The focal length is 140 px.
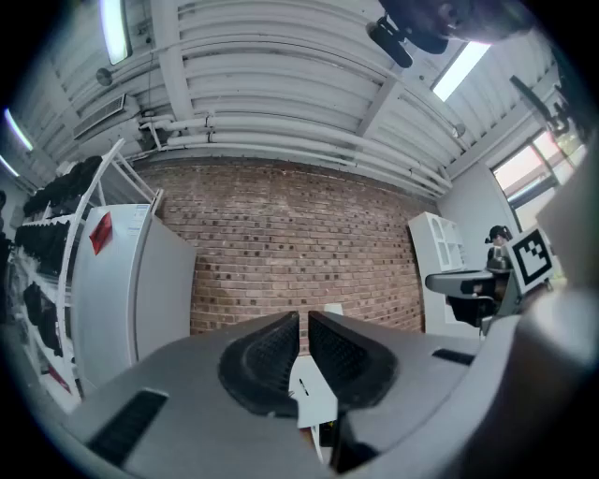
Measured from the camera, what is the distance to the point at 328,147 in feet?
4.11

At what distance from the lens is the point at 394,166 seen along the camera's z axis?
144.3 cm

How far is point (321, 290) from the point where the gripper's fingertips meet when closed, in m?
1.02

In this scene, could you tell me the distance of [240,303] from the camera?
2.950 ft

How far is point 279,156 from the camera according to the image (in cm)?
142.7

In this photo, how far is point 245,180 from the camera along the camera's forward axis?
1242mm

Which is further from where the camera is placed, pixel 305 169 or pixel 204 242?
pixel 305 169

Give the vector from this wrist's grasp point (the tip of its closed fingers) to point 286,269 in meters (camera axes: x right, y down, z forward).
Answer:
(-0.116, 0.171, 0.942)

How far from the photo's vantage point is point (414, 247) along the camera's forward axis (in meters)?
1.44

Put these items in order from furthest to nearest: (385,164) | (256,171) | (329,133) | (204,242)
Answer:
(385,164), (256,171), (329,133), (204,242)

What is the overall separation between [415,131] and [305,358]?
272.4 centimetres

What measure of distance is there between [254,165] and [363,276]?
5.005ft

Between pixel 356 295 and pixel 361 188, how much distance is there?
3.906 feet

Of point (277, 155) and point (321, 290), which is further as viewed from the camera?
point (277, 155)

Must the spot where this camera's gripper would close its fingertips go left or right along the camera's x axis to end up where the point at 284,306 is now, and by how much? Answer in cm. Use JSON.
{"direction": "left", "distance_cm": 13.1}

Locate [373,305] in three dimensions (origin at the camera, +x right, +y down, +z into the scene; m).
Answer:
(0.641, 0.575, 1.100)

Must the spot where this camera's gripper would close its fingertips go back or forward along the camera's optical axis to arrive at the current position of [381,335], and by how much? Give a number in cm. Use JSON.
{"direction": "back", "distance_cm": 5.1}

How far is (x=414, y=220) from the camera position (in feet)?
4.54

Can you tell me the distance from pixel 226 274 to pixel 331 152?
148.5 cm

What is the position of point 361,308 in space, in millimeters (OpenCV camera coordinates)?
(511, 574, 1070)

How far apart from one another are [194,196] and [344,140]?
4.968 ft

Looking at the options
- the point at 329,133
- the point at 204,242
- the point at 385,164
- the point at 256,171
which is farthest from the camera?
the point at 385,164

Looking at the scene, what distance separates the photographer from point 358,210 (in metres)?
1.41

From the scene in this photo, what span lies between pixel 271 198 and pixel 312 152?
66.3 cm

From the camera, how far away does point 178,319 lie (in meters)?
0.59

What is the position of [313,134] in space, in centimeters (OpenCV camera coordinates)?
(12.6, -112.0, 127.9)

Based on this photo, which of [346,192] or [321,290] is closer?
[321,290]
